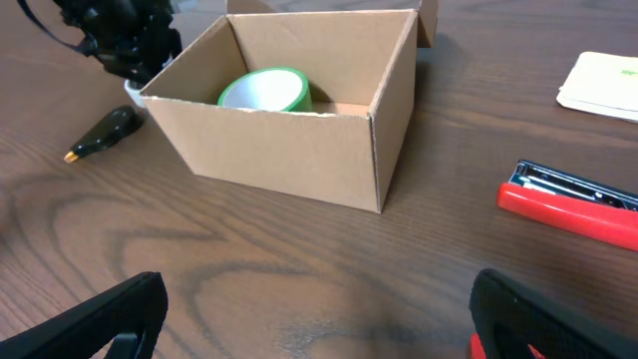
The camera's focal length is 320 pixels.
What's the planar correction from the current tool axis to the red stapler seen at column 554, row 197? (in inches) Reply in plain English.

The in-plane displacement from the gripper axis to the red stapler seen at column 554, row 197 amounts to 6.3 inches right and 1.2 inches down.

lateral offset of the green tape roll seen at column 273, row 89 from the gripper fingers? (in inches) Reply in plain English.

Measured left/right from the fingertips, the green tape roll seen at column 273, row 89 sits 1.8 inches left.

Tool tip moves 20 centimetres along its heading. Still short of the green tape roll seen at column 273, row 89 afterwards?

Yes.

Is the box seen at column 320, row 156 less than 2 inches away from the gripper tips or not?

No.

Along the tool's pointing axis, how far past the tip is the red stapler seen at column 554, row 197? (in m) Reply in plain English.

Only counting the approach direction, the red stapler seen at column 554, row 197 is forward of the fingertip plane by 0.119 metres.

